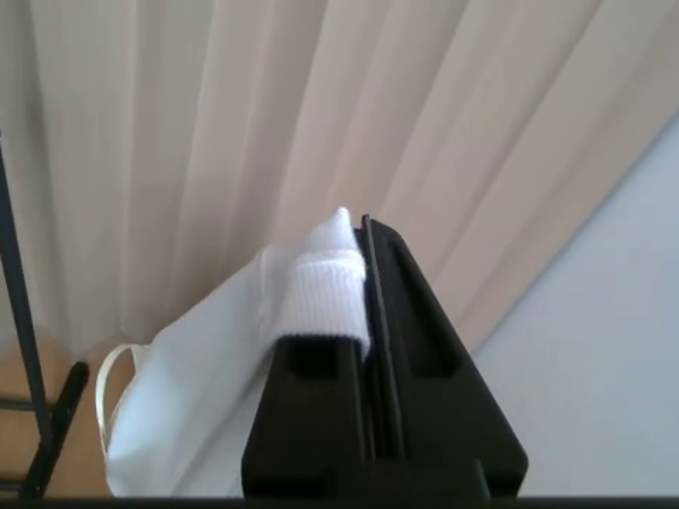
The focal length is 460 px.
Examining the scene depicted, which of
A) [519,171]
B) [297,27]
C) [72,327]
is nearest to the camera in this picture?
[297,27]

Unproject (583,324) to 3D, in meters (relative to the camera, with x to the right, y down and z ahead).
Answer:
(0.466, 0.134, 0.900)

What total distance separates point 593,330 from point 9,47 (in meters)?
1.08

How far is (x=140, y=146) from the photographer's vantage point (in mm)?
804

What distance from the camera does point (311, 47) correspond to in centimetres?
66.3

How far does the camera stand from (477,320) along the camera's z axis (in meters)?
1.12

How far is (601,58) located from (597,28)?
47 mm

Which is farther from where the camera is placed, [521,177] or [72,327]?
[72,327]

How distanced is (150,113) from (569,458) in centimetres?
98.2

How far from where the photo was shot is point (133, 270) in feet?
3.29

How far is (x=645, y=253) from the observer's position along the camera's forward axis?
0.79 m

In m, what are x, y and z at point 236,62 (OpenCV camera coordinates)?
(-0.154, -0.286, 0.681)

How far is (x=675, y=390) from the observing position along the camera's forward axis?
0.71 meters

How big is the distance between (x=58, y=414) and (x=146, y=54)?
2.571ft

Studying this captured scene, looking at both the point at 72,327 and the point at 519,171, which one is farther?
the point at 72,327

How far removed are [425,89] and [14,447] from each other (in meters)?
1.06

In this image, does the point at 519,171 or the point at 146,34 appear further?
the point at 519,171

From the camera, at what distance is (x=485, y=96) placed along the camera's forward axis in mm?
727

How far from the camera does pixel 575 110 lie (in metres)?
0.75

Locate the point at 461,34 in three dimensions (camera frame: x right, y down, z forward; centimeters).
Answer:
(17.3, -31.3, 66.2)

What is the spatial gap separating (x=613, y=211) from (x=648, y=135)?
0.15 metres

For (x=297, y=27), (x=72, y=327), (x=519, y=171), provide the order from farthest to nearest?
(x=72, y=327) → (x=519, y=171) → (x=297, y=27)

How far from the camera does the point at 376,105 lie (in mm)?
731
